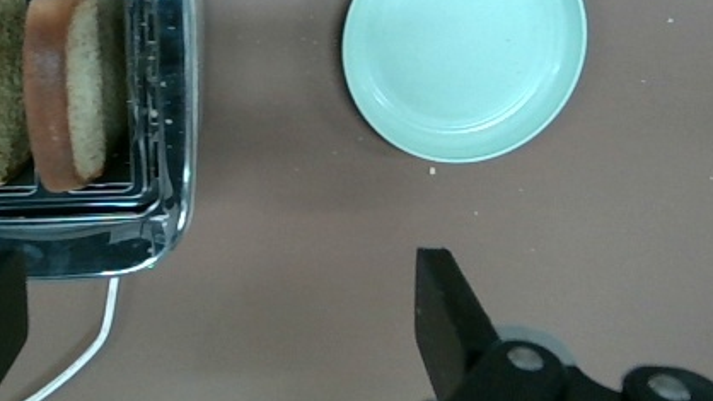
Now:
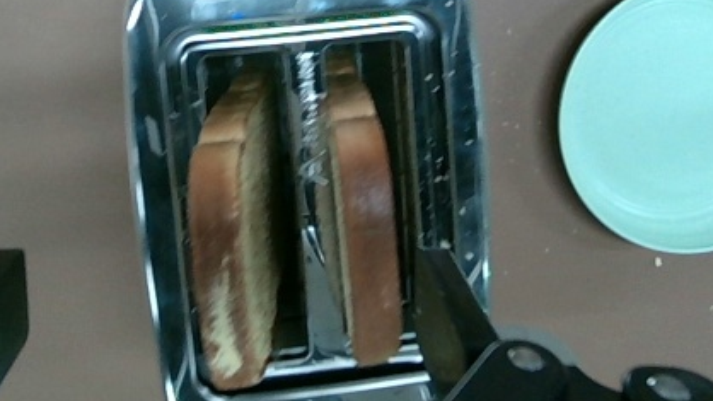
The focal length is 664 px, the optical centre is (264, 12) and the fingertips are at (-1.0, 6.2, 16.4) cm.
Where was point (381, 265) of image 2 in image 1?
[49, 106]
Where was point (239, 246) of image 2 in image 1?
out of view
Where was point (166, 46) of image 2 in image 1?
out of view
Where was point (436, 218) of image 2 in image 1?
[143, 88]
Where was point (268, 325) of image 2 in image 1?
out of view
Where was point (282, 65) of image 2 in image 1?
out of view
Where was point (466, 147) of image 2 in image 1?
[169, 31]
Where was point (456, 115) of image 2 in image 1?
[161, 4]
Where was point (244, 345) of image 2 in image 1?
out of view
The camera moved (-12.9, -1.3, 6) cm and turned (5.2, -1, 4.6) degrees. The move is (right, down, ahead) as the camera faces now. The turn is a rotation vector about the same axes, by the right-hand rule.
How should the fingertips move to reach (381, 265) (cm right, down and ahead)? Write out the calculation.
Same point in image 1: (49, 106)
Lens distortion: small
Without the rotation = (49, 106) rotated by (-5.2, 1, -4.6) degrees = (69, 185)
Shift in x = 69 - 381 = -312 px
Pixels from centre = 69 - 264 = -195 px
Depth = (focal length · move right - pixels from centre · move ahead) / shift = (664 · (-12.9) - (-195) · 6) / (-312) = (-8565.6 - (-1170)) / (-312) = -7395.6 / (-312) = 23.7 cm
Right of the camera = (x - centre x) · depth / focal length = (381 - 264) · 23.7 / 664 = 4.2 cm
Down from the camera = (y - centre y) · depth / focal length = (265 - 12) · 23.7 / 664 = 9.0 cm
From the fingertips = (right, down, depth) - fingertips = (4.2, 9.0, 23.7) - (-1.0, 6.2, 16.4) = (5.2, 2.8, 7.3) cm
Between the fingers? no
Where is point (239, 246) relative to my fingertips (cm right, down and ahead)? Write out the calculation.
Same point in image 1: out of view, so can't triangulate
Depth by eye ≈ 23.5 cm
Right of the camera = (x - centre x) · depth / focal length = (239 - 264) · 23.5 / 664 = -0.9 cm
Down from the camera = (y - centre y) · depth / focal length = (246 - 12) · 23.5 / 664 = 8.3 cm
From the fingertips = (right, down, depth) - fingertips = (-0.9, 8.3, 23.5) - (-1.0, 6.2, 16.4) = (0.1, 2.1, 7.1) cm
Between the fingers? no
